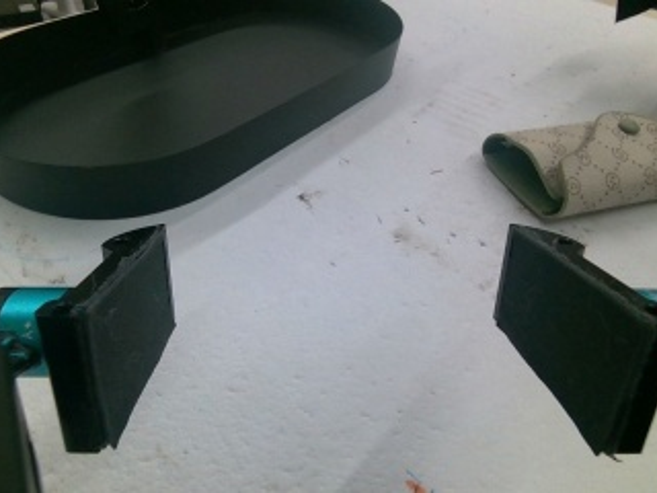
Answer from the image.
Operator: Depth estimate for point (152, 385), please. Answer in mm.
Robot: From the viewpoint of this photo, point (152, 385) is 145 mm away.
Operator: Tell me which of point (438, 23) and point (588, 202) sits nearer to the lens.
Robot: Between point (438, 23) and point (588, 202), the one closer to the camera is point (588, 202).
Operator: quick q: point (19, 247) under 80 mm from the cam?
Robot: no
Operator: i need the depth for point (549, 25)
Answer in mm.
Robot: Point (549, 25) is at a depth of 473 mm.
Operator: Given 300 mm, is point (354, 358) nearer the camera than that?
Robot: yes
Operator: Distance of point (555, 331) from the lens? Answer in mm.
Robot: Looking through the camera, point (555, 331) is about 89 mm away.
